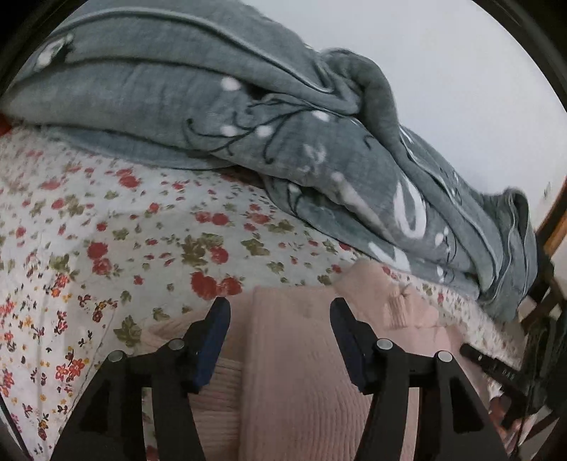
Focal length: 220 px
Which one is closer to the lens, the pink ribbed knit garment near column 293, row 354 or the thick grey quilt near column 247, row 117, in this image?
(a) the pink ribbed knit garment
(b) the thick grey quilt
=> a
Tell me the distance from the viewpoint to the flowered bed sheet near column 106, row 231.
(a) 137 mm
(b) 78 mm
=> a
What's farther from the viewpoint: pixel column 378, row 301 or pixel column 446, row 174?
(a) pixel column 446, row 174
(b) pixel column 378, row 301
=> a
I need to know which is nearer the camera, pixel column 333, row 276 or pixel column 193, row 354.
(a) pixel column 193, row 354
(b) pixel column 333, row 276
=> a
